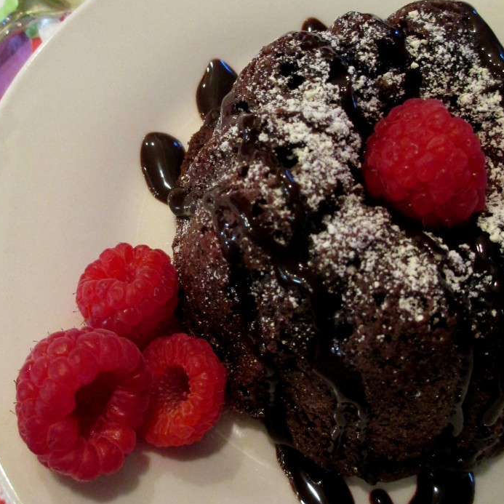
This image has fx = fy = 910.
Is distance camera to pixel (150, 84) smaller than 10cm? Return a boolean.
false
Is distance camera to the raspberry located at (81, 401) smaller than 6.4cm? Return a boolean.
false
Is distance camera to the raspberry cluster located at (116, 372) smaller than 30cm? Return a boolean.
true
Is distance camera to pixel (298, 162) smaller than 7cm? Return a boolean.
false
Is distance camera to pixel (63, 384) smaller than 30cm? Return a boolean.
true
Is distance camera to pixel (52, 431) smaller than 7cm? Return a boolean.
false
